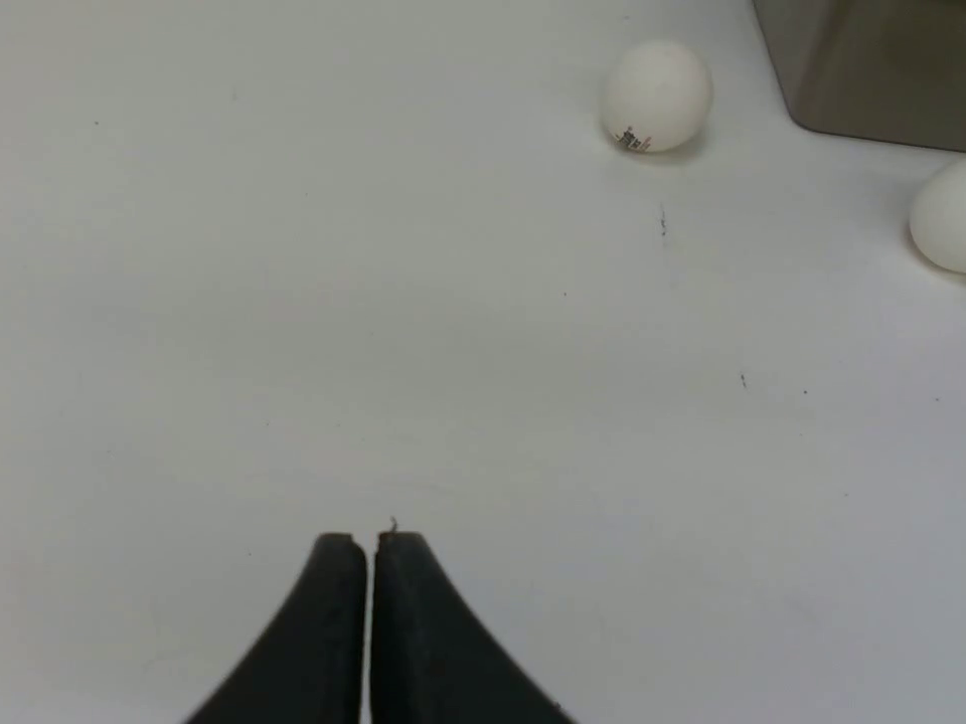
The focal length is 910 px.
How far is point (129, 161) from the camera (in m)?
0.320
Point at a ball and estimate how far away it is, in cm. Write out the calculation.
Position in the image: (655, 102)
Edges: (656, 40), (656, 151)
Size in the image = 151 - 40 = 111 px
Physical size ≈ 3.9 cm
Distance = focal length · physical size / size in the image = 910 · 3.9 / 111 = 32.0 cm
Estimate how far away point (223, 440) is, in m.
0.253
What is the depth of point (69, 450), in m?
0.247
